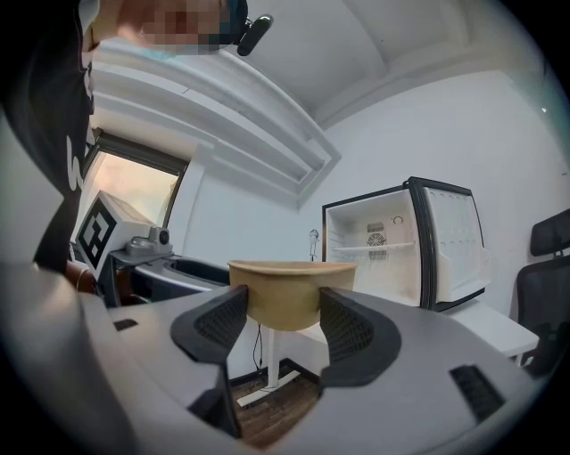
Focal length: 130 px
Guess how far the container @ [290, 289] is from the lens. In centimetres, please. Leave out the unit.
8.6
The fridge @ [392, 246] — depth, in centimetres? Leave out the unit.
43.6
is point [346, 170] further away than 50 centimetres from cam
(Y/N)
Y.
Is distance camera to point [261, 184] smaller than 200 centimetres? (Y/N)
Y.
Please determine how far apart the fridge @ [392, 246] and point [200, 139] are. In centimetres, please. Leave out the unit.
123.4
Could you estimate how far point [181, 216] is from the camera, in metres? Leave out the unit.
0.640
